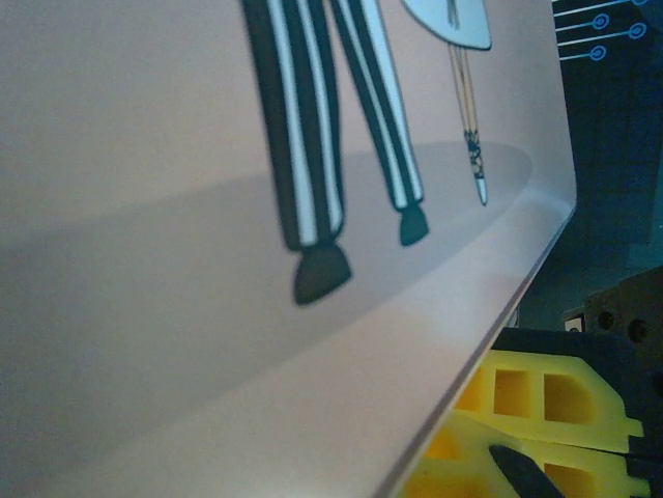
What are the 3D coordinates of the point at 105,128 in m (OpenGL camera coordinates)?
(-0.022, 0.012, -0.039)

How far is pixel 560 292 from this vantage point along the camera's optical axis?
0.637 meters

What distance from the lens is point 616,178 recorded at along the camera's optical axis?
551 millimetres

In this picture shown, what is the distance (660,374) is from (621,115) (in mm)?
570

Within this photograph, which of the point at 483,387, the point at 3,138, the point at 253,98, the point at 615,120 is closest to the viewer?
the point at 3,138

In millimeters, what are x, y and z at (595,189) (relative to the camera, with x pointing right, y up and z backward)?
(376, 84, -570)

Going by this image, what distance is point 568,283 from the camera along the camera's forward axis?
627mm

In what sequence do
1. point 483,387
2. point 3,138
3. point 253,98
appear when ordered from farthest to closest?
point 483,387 → point 253,98 → point 3,138

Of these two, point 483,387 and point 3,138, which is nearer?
point 3,138

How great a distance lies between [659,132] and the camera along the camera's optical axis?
51.1 centimetres

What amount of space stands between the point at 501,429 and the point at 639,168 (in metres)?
0.599

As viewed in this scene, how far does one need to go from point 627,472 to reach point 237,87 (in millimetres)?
104

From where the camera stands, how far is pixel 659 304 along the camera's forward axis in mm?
104

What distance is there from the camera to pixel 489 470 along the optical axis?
2.18 inches

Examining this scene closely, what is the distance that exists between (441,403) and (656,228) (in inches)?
24.87

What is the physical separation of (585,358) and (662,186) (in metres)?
0.586

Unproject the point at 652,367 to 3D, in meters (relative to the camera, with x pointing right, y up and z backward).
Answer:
(0.078, -0.029, -0.097)

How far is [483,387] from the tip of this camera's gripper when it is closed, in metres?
0.034

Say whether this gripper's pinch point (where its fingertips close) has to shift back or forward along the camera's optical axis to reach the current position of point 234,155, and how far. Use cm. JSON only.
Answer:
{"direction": "back", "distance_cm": 4.2}

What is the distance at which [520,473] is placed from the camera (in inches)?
2.16

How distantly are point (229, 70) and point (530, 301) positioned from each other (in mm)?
717

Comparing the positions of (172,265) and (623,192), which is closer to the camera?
(172,265)

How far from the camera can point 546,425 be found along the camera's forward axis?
3.44 inches

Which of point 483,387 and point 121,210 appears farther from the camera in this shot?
point 483,387

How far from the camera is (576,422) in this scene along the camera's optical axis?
0.290 feet

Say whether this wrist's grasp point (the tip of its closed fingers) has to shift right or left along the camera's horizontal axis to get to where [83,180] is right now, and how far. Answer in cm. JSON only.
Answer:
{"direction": "left", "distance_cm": 2.4}

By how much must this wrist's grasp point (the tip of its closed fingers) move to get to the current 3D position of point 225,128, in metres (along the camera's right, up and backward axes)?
(-0.014, 0.049, 0.043)
